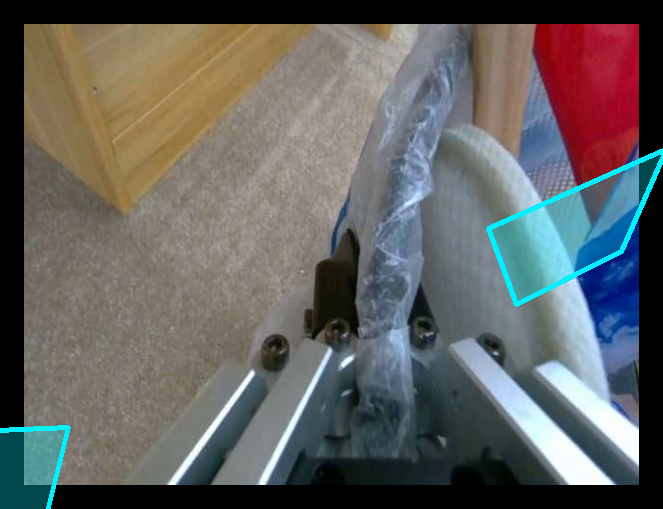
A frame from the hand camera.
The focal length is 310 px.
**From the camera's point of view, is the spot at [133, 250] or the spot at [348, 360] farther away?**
spot at [133, 250]

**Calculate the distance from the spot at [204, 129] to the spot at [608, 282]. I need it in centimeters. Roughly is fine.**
54

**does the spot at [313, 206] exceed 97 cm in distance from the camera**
No

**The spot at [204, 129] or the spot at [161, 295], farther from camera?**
spot at [204, 129]

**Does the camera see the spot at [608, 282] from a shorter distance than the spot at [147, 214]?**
Yes

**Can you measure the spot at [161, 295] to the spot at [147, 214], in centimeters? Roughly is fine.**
10

